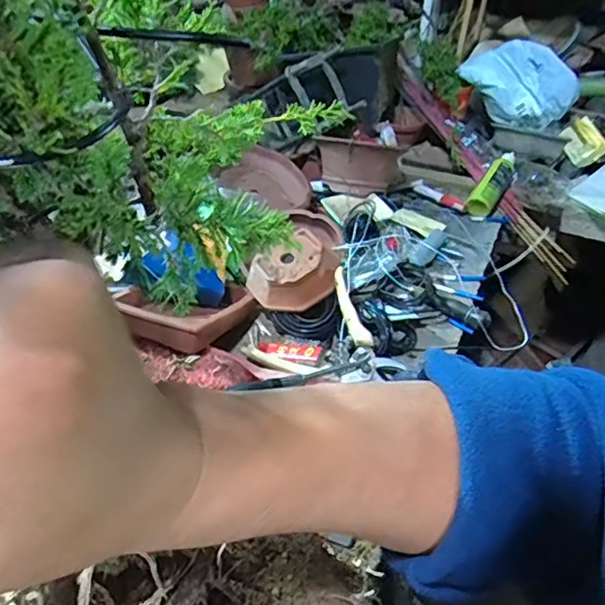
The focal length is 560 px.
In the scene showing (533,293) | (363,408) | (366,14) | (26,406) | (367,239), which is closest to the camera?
(26,406)

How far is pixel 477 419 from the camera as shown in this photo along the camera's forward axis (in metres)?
0.231

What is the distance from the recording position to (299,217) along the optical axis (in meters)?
0.700

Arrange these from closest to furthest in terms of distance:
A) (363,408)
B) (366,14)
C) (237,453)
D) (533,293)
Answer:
(237,453), (363,408), (366,14), (533,293)

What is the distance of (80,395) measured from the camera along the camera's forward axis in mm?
121

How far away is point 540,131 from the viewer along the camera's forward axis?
2.981 ft

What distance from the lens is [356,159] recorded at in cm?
78.0

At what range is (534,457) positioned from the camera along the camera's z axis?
0.230 metres

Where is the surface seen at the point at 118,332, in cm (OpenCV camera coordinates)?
(-4.6, 0.8, 14.0)

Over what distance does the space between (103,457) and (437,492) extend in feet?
0.468

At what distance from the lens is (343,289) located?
0.612 meters

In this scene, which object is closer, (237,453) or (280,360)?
(237,453)

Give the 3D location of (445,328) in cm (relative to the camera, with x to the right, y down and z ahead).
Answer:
(16.7, 3.1, 64.6)

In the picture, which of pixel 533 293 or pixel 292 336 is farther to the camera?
pixel 533 293

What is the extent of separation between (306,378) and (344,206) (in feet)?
1.006

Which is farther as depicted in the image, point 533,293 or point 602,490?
point 533,293

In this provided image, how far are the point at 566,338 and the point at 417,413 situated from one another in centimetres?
142.7

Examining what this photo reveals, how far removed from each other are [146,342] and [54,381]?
0.467 meters

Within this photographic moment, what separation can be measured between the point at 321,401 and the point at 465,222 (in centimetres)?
66.1

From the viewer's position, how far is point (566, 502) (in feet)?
0.770

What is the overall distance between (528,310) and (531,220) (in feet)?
2.369

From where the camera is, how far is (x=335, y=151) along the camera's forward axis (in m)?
0.802

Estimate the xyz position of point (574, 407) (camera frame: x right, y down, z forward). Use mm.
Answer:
(124, 48, 250)
